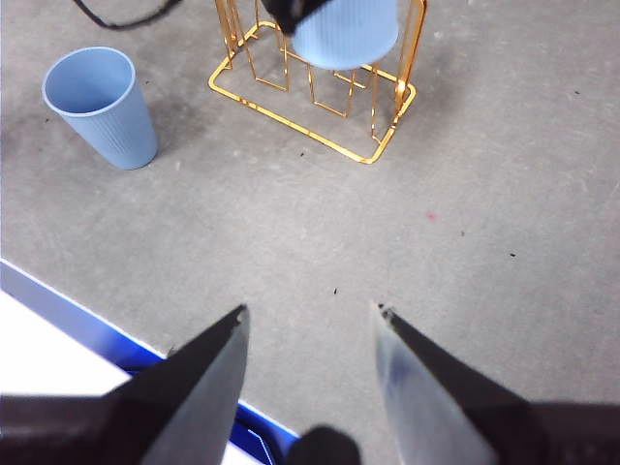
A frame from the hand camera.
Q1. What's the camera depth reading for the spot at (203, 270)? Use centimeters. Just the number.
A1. 44

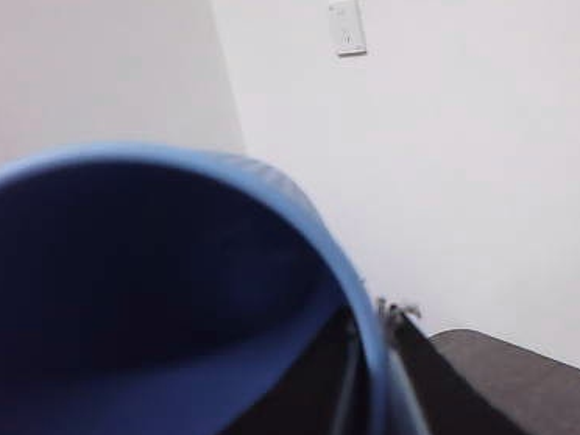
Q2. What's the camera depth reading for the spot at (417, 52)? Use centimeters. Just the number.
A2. 98

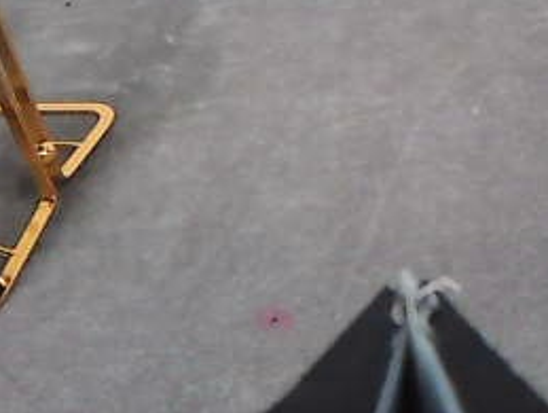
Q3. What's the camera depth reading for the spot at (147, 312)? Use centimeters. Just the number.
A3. 32

